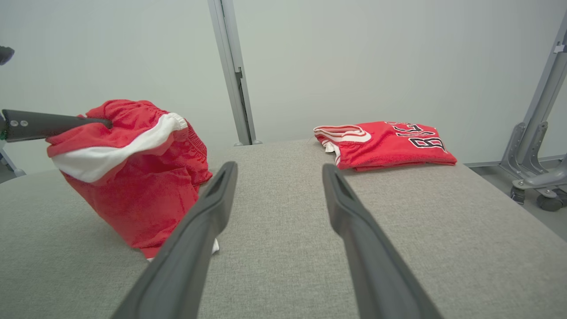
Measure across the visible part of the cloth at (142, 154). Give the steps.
Real size ≈ 13.0 cm
Opposite edges: (91, 206), (181, 116)
Size in pixels = √((181 - 91)² + (206 - 116)²) = 127 px
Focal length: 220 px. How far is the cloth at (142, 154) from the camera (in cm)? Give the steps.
Distance = focal length · real size / size in pixels = 220 · 13.0 / 127 = 22.5 cm
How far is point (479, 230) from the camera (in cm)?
24.0
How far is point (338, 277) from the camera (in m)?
0.210
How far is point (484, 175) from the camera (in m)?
0.828
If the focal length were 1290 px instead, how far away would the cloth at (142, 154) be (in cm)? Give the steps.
Distance = focal length · real size / size in pixels = 1290 · 13.0 / 127 = 132.0 cm
